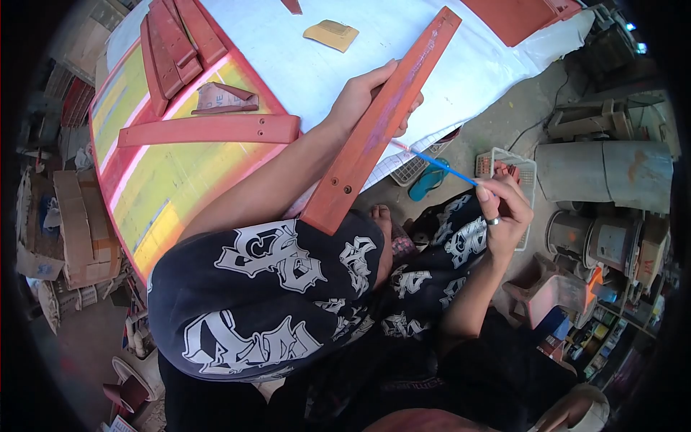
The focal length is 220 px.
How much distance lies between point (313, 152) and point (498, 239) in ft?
0.805

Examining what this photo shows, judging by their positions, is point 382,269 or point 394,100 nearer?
point 394,100

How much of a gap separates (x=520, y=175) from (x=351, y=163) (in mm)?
1223

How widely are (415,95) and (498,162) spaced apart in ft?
3.265

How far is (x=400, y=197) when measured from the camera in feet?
3.360

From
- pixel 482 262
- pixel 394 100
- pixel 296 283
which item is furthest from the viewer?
pixel 482 262

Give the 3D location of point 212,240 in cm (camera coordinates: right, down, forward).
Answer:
(-10.6, 2.2, 14.6)

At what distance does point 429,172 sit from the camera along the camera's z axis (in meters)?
0.976

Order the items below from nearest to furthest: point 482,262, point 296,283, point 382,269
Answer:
1. point 296,283
2. point 482,262
3. point 382,269

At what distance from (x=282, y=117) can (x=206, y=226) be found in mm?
154

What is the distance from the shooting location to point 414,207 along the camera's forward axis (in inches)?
40.27

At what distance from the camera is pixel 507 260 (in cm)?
25.3

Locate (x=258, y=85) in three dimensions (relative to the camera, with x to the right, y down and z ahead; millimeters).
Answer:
(-124, -171, 246)

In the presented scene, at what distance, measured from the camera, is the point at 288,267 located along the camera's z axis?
191 mm

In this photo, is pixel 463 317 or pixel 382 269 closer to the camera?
pixel 463 317

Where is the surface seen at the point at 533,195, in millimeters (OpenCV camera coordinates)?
(974, -84, 868)

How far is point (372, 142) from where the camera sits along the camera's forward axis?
20.3 cm

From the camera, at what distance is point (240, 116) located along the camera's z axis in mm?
237

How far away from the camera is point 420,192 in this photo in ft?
3.313

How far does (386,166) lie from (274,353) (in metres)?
0.241

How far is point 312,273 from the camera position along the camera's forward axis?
0.211 metres

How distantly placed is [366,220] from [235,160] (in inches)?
8.54
